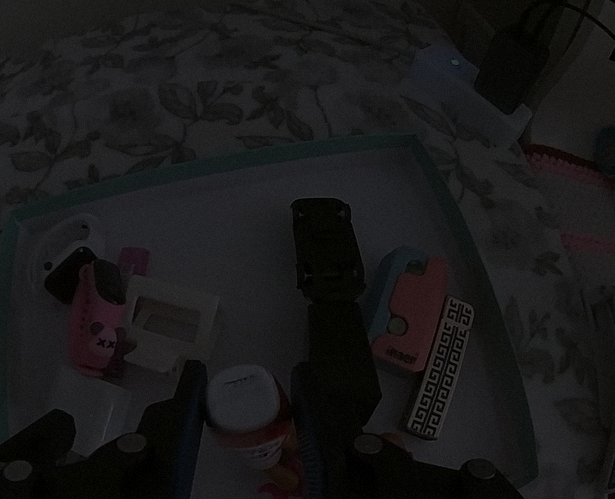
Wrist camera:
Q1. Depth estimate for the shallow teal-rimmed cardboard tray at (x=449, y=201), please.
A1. 23 cm.

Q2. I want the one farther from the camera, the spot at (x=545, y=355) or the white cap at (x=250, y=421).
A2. The spot at (x=545, y=355).

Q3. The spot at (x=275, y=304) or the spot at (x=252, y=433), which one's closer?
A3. The spot at (x=252, y=433).

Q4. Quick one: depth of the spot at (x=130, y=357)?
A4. 17 cm.

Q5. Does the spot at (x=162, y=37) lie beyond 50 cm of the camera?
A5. No.

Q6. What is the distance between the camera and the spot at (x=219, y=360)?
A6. 20 cm.

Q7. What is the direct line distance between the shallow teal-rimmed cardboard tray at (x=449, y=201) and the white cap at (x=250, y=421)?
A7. 19 cm.

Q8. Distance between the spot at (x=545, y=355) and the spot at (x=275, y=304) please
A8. 18 cm.

